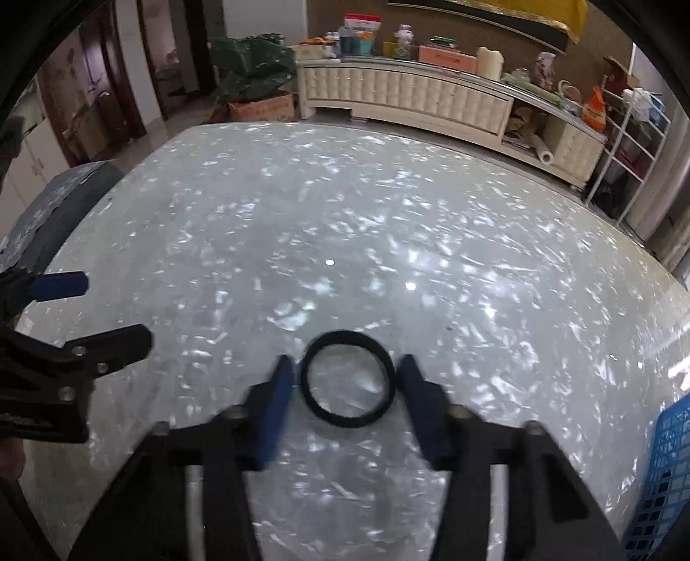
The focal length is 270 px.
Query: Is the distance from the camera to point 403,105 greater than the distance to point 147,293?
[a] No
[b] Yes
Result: b
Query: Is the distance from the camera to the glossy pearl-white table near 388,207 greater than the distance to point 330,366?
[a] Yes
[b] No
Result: a
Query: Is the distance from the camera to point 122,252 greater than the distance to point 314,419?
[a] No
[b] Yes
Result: b
